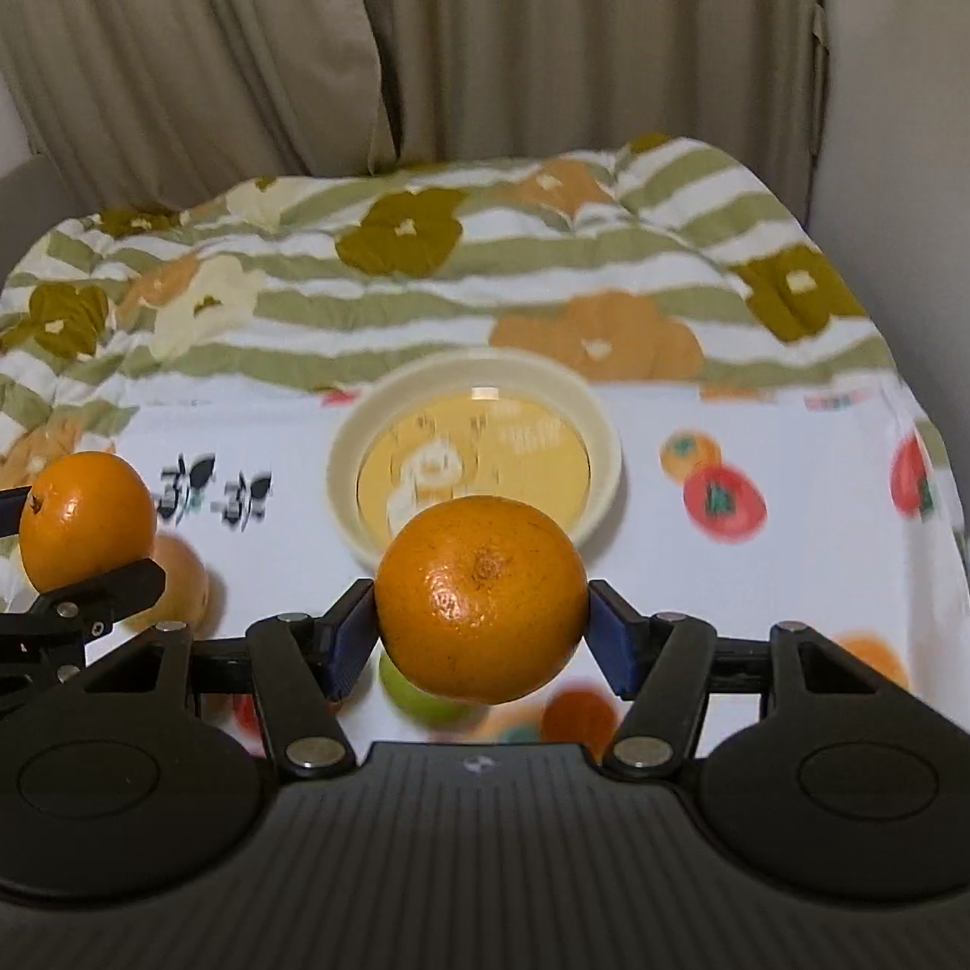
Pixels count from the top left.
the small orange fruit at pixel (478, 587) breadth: 4.9 cm
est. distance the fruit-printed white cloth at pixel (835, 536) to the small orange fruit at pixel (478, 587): 31.4 cm
